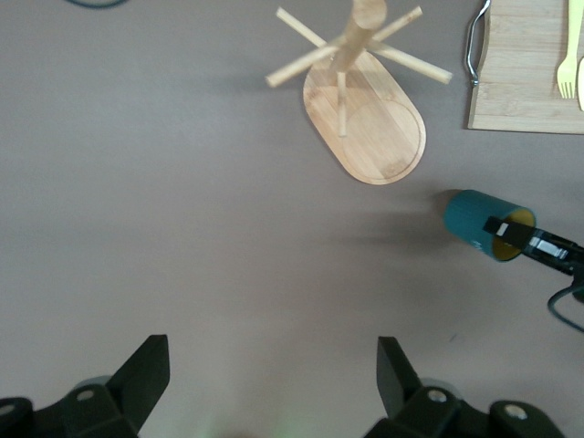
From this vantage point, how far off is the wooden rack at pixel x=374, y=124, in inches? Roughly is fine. about 21 in
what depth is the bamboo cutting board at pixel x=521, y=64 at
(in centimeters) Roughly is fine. about 51 cm
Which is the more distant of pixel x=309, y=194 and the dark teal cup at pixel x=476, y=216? pixel x=309, y=194
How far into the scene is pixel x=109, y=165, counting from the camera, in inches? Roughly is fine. about 22 in
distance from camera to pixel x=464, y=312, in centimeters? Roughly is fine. about 62 cm
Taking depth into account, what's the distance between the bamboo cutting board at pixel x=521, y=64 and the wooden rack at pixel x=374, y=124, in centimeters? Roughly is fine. about 22 cm
